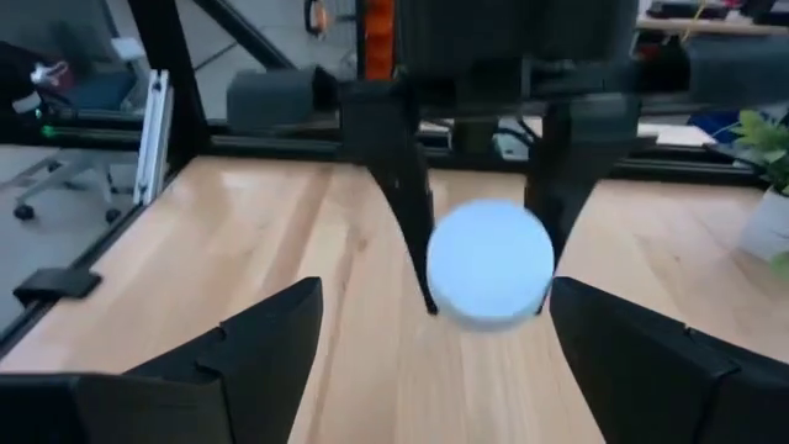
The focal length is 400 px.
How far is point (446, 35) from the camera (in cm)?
8.4
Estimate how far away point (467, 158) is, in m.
0.495
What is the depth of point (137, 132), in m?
0.516
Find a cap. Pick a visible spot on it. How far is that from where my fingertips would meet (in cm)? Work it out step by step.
Where the fingertips would meet: at (435, 291), depth: about 10.9 cm
Cap: at (490, 265), depth: about 11.1 cm
Forward = object depth - fingertip depth = 11.1 - 10.9 = 0.2 cm
Right of the fingertips: about 1.5 cm
Down from the fingertips: about -0.7 cm
Total distance = sqrt(forward^2 + right^2 + down^2) = sqrt(0.2^2 + 1.5^2 + (-0.7)^2) = 1.7 cm
